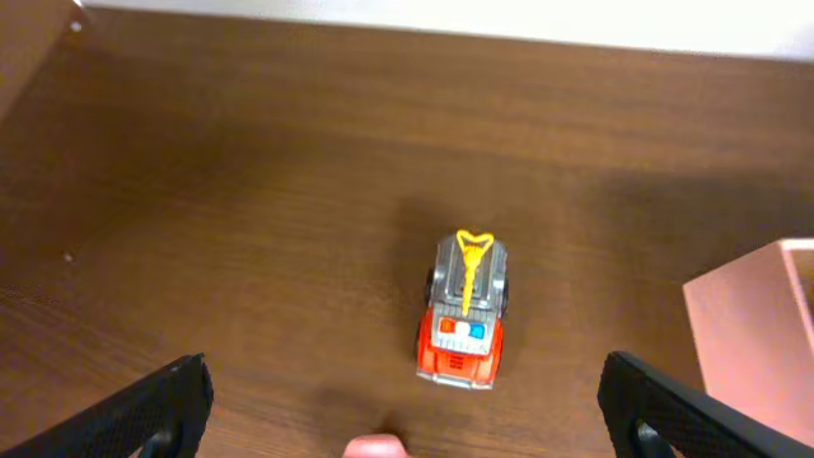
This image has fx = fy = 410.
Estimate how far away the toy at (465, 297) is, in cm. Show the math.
Physical span ≈ 11.0 cm
Opposite edges: (453, 386), (475, 235)
Span in the image = √((475 − 453)² + (386 − 235)²) = 153 px
Distance from the camera = focal length × physical span ÷ span in the image = 410 × 11.0 ÷ 153 = 29.5 cm
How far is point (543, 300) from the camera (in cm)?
33.6
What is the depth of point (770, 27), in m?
0.381
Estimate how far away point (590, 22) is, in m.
0.410
